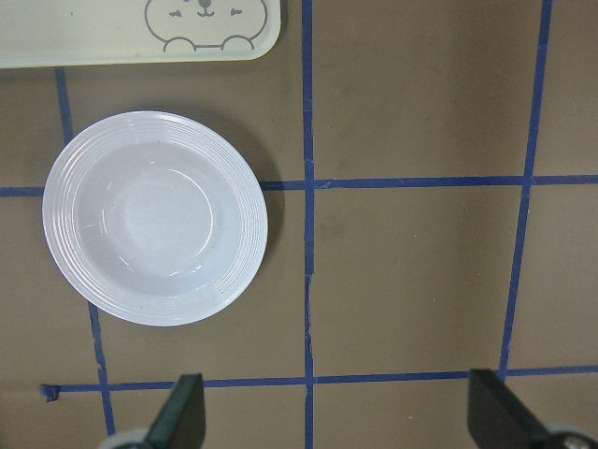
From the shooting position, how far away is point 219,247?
1.532 ft

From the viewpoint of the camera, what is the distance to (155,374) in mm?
520

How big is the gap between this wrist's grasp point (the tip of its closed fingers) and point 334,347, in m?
0.37

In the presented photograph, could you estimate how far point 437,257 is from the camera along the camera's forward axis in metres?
0.49

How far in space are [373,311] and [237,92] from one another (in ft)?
0.94

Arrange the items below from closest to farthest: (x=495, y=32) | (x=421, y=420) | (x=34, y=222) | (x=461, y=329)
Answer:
(x=495, y=32), (x=34, y=222), (x=461, y=329), (x=421, y=420)

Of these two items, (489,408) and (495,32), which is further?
(495,32)

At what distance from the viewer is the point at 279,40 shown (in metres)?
0.42

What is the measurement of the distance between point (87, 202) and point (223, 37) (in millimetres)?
212

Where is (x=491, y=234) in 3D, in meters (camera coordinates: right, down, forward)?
(0.213, 0.011, 0.488)

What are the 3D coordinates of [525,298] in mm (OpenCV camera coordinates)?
(265, 87, 511)

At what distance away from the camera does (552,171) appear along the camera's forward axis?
1.542 ft

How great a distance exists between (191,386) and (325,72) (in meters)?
0.36

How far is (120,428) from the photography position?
1.769ft

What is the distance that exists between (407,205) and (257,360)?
253 mm

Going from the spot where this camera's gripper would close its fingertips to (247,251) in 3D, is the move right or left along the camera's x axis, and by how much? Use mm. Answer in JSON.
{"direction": "left", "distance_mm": 68}

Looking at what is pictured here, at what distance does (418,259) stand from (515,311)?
0.459 ft

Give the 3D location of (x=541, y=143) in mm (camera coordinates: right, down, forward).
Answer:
(256, -86, 461)

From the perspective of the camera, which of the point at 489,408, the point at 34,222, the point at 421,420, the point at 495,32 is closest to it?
the point at 489,408

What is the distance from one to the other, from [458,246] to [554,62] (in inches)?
8.34

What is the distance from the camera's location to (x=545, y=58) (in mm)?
438

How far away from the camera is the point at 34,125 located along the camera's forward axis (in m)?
0.44

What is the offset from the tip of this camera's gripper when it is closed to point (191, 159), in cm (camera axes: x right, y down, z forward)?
(-12.1, -12.2, 27.2)

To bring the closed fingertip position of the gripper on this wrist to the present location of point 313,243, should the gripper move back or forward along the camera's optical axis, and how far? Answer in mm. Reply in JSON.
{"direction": "forward", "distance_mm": 322}

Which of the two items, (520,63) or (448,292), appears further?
(448,292)

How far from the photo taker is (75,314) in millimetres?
495

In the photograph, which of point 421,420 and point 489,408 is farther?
point 421,420
